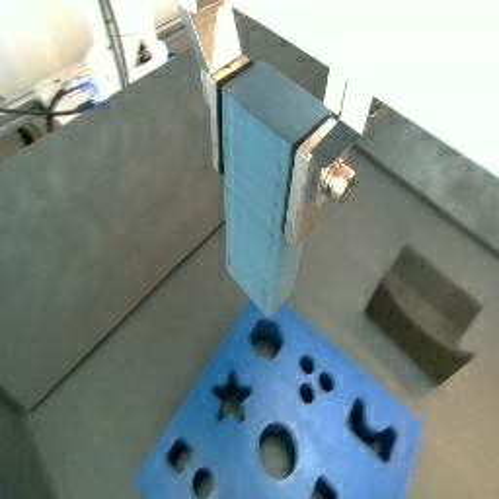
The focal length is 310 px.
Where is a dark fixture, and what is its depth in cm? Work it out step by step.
Location: (423, 308)
Edge pixels: (400, 347), (452, 284)
Apparent size = sqrt((452 - 400)**2 + (347 - 284)**2) = 82 px
Real size ~ 10.8 cm
Distance = focal length * real size / apparent size = 310 * 10.8 / 82 = 40.8 cm
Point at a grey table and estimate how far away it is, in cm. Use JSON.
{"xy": [117, 244], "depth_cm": 42.5}
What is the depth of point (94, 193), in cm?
40.3
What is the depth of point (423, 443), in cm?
37.2
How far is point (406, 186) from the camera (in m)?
0.571
